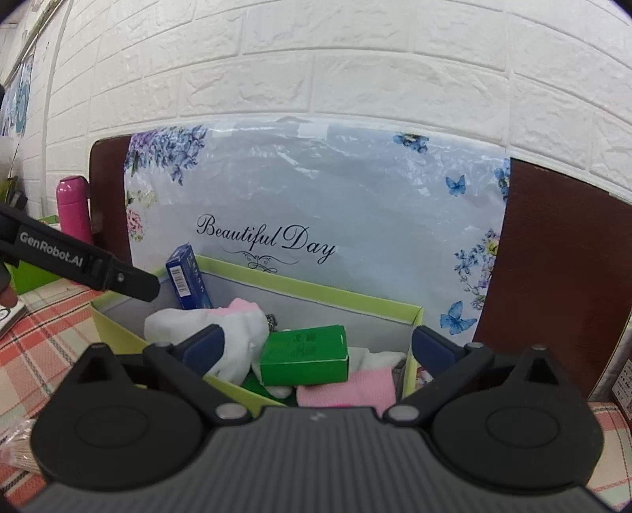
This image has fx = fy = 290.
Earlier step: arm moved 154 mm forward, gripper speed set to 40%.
(1) What depth does the camera see pixel 405,95 at in cm?
Solution: 24.5 cm.
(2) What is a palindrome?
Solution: A palindrome is a word or phrase that reads the same forwards and backwards.
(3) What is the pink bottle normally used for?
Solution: Holding drinks
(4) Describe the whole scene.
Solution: A black gripper faces an open bin with lime-green edges, holding white and pink fabric items and small boxes. Behind it is a pale sheet printed with flowers and butterflies, against a white brick-patterned wall. A plaid cloth covers the table, and a pink bottle stands on the left.
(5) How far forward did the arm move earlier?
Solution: 154 mm
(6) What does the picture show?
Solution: It shows a gripper in front of an open bin of fabric items and small boxes on a table with a plaid cloth.
